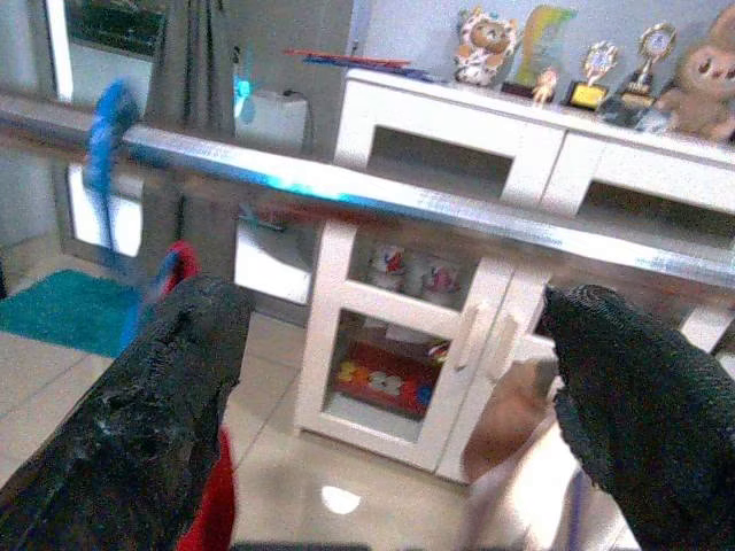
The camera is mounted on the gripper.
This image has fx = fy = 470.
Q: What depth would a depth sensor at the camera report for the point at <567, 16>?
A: 953 millimeters
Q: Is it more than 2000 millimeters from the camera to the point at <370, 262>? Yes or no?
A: no
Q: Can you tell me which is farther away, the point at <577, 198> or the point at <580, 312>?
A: the point at <577, 198>
